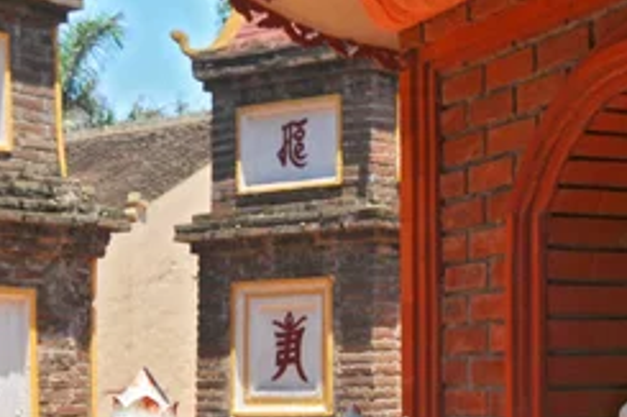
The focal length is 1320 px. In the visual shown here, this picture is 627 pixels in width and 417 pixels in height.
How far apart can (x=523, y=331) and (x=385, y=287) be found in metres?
11.1

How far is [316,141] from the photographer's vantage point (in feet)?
54.3

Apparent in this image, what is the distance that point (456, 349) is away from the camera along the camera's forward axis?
5180 mm

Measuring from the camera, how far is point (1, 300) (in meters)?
13.3

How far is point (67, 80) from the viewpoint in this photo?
35426 mm

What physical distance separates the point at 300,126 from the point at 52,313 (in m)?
4.42

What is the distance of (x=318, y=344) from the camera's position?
16089 mm

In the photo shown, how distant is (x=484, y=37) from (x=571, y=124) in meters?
0.70

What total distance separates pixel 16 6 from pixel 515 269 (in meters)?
10.1

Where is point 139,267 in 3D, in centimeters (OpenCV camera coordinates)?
(-299, 103, 2318)

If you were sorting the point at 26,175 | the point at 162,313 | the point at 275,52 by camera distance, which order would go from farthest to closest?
the point at 162,313
the point at 275,52
the point at 26,175

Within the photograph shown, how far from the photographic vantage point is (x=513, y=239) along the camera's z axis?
4751 mm

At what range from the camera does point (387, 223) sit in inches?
618

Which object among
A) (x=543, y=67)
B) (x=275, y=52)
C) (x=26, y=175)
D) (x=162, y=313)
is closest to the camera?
(x=543, y=67)

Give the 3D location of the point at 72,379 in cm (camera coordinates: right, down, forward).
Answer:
(-248, 178, 1384)

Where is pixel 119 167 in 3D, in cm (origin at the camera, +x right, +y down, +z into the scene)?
(-356, -73, 2490)

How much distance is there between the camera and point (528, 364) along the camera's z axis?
4672 mm

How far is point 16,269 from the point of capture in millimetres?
13432

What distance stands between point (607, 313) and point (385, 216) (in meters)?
10.8

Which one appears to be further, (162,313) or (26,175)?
(162,313)

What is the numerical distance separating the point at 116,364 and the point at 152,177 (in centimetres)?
334

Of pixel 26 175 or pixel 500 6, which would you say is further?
pixel 26 175

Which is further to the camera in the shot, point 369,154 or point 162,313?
point 162,313
